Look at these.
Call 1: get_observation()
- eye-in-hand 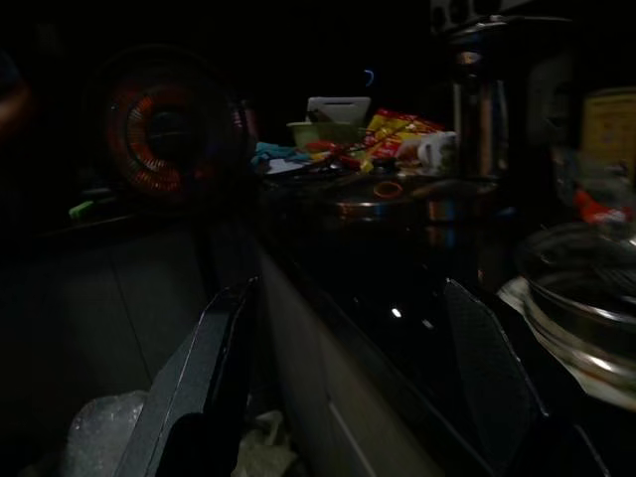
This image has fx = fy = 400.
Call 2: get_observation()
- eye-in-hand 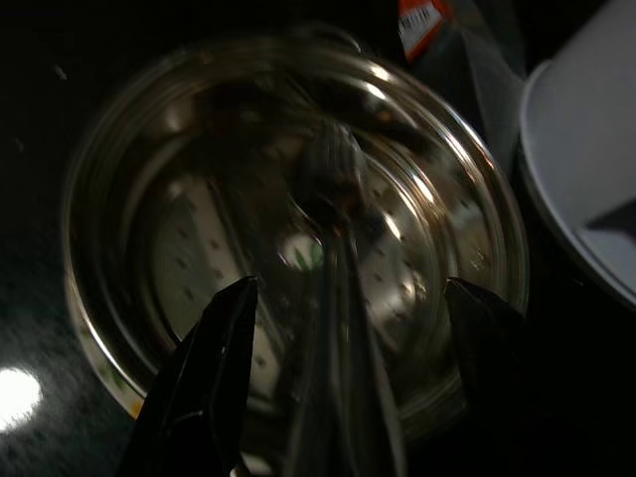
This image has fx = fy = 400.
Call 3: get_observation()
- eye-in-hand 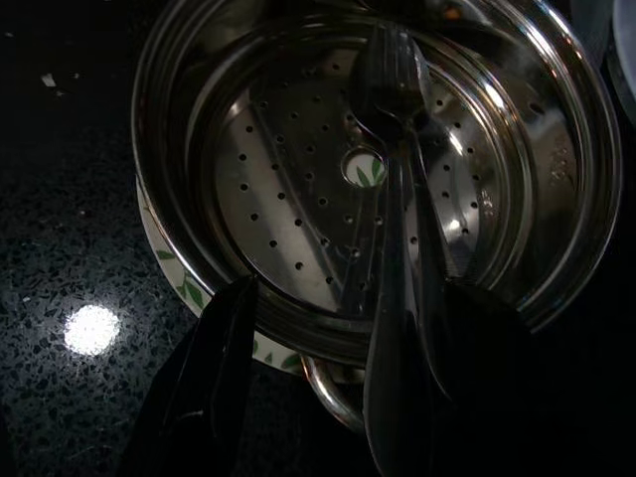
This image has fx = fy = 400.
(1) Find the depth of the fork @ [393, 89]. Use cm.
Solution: Depth: 19.3 cm.
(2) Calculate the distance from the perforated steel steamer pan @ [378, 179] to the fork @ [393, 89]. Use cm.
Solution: 4.3 cm
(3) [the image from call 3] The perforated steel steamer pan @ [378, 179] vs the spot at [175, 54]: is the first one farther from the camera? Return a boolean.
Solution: True
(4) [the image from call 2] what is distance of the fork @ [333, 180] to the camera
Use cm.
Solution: It's 19.0 cm away.
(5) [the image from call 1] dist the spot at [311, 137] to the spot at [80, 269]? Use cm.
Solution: Best guess: 71.5 cm.
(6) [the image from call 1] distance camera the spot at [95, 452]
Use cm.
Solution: The depth is 78.2 cm.
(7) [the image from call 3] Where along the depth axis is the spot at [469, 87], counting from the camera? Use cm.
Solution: It's 21.3 cm away.
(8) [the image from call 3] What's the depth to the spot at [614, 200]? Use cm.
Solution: 16.1 cm, roughly.
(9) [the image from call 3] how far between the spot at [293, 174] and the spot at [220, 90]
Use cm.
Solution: Around 5.2 cm, point to point.
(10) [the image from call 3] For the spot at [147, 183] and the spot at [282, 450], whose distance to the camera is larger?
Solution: The spot at [282, 450] is more distant.
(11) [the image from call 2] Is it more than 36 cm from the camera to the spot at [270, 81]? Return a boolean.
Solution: False
